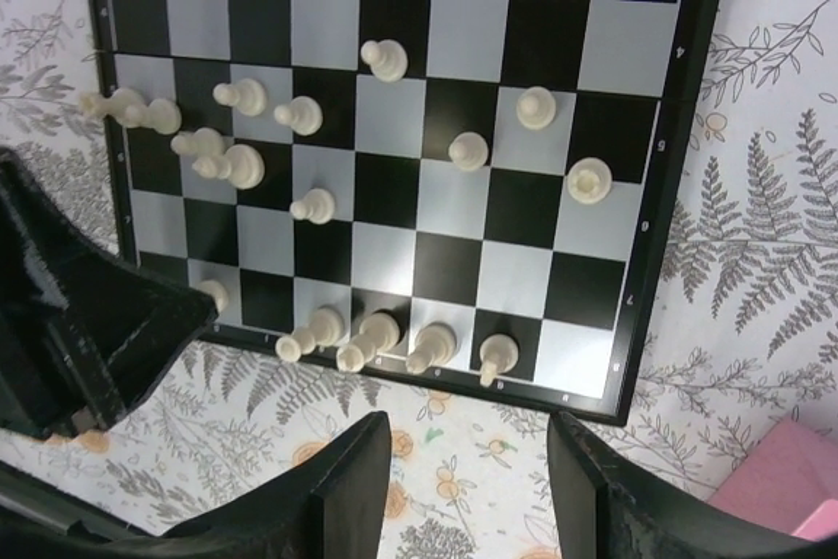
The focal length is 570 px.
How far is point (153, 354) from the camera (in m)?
0.238
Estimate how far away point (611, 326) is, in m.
0.254
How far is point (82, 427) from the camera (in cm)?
19.9
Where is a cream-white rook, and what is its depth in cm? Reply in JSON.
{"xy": [248, 95], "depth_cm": 25.2}
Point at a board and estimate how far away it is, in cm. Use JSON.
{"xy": [489, 251], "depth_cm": 25.7}
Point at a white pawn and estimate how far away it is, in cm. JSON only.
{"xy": [386, 57], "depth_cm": 22.7}
